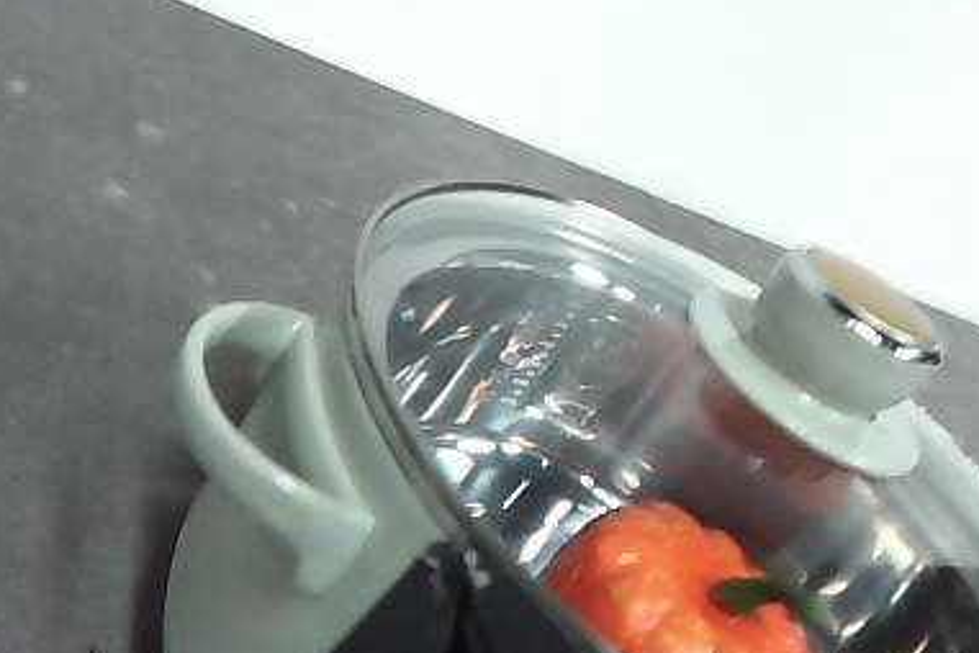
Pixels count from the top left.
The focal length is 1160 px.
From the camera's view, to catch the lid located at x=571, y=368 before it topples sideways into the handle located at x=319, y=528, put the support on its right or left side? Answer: left
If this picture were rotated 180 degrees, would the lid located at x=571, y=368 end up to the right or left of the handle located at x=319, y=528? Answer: left
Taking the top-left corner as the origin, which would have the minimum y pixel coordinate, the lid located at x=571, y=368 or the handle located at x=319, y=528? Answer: the lid
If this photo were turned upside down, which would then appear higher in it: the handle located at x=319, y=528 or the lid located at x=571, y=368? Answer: the handle
